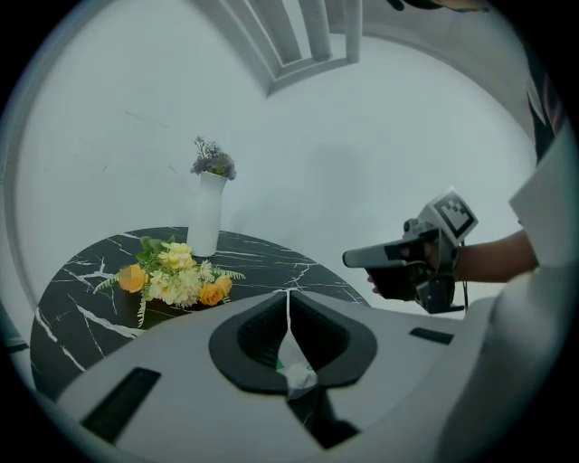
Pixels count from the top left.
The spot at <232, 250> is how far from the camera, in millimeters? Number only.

476

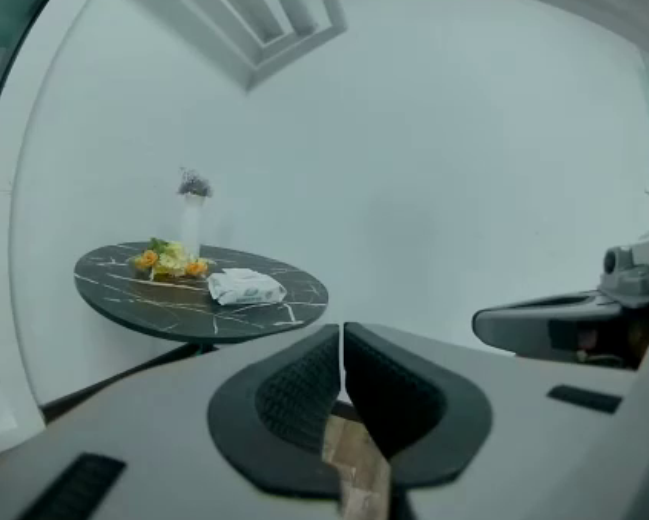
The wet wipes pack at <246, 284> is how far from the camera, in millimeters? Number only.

573

